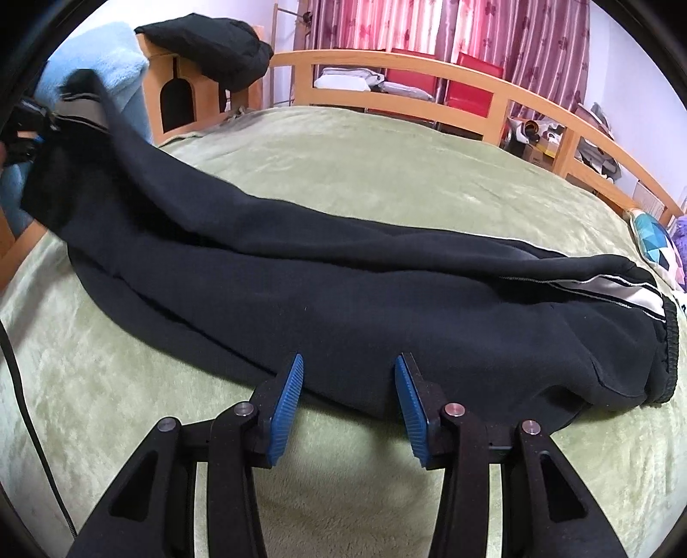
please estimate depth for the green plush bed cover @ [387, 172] About 0.43 metres
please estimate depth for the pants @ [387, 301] About 0.17 metres
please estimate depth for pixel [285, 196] About 0.35 metres
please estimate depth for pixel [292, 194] About 0.35 metres
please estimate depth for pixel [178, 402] About 0.15 metres
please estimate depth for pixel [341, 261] About 0.20 metres
